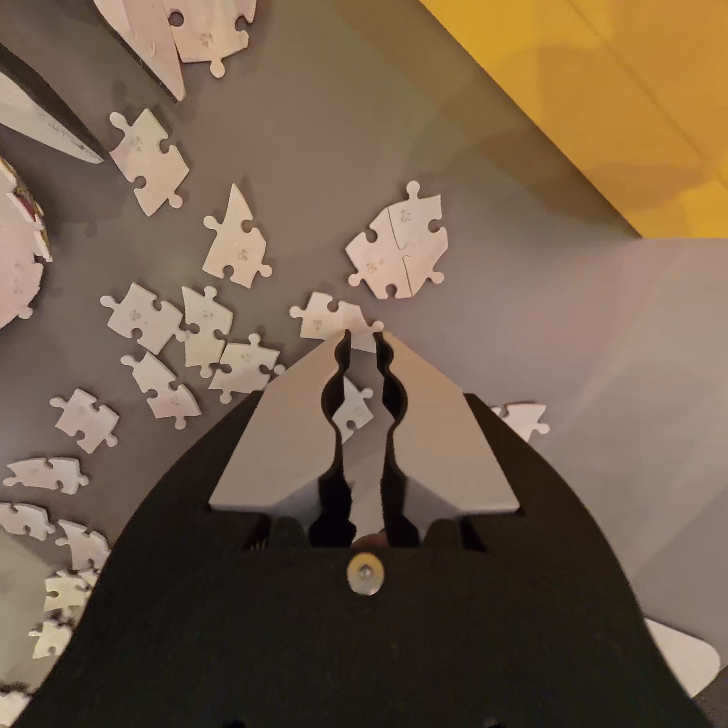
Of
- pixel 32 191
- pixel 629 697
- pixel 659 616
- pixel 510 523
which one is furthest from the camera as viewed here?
pixel 659 616

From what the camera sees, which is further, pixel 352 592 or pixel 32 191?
pixel 32 191

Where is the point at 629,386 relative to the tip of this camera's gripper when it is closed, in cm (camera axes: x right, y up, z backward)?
(13.9, -2.7, -0.8)

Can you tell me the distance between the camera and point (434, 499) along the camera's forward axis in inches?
2.58

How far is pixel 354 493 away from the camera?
18.2 cm

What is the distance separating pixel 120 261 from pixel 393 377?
0.145 metres

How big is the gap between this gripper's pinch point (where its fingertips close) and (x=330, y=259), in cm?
3.9

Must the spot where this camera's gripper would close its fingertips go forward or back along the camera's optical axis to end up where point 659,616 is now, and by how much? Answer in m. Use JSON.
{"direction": "forward", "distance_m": 0.051}

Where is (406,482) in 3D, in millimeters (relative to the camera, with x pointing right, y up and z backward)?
(10, -27, -69)

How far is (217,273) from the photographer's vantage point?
0.146m

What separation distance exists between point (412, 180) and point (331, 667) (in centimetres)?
15.7

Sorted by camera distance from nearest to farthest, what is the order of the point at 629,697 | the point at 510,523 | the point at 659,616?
the point at 629,697 → the point at 510,523 → the point at 659,616

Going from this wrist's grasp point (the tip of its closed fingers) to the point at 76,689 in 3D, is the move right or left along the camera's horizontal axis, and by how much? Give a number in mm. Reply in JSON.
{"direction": "left", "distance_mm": 39}

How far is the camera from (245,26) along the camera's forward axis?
0.122 metres

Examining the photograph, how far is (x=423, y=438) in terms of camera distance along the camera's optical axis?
0.260ft

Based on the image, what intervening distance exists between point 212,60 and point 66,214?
0.311 ft

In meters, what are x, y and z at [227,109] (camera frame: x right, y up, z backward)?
(-0.058, 0.108, -0.130)

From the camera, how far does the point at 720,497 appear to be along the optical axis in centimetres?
17.7

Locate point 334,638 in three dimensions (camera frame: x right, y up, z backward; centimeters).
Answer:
(-0.4, -3.8, -4.3)

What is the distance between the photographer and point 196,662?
41 mm

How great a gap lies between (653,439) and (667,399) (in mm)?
24

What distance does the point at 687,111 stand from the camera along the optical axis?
0.264 feet

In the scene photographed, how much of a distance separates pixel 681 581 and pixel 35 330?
404 mm

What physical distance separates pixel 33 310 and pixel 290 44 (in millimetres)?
173

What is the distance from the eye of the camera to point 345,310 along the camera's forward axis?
151 millimetres

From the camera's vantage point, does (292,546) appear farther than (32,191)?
No

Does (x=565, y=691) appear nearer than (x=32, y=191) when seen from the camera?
Yes
